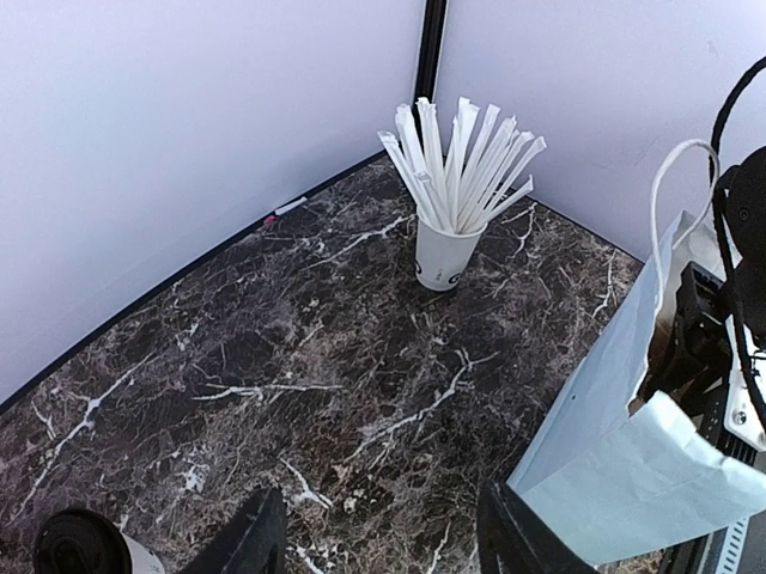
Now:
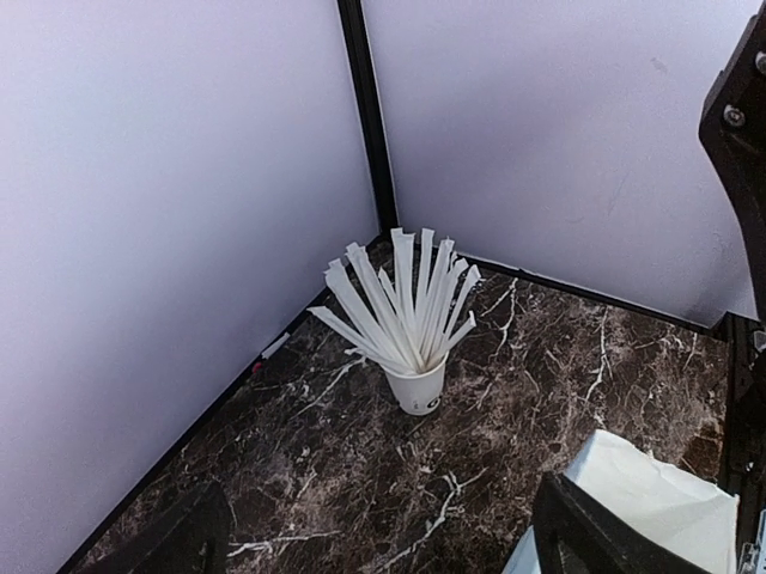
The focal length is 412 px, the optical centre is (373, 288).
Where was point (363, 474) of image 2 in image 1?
[373, 333]
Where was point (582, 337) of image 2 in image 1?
[591, 266]
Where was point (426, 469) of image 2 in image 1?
[439, 340]
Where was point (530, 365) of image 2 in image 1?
[544, 274]
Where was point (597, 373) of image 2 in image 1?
[603, 298]
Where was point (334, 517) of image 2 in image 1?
[338, 371]
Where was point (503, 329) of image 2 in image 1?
[521, 238]
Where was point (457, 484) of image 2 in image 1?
[469, 361]
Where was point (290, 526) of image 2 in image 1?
[287, 374]
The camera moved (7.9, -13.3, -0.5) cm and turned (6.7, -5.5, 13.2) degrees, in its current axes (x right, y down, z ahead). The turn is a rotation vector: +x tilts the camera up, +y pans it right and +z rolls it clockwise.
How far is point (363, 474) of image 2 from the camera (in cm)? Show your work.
Same point in image 1: (373, 333)
Lens distortion: too large to triangulate
Estimated depth ≈ 49.1 cm
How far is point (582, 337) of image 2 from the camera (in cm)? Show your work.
Same point in image 1: (591, 266)
Lens distortion: too large to triangulate
Estimated depth ≈ 58.8 cm
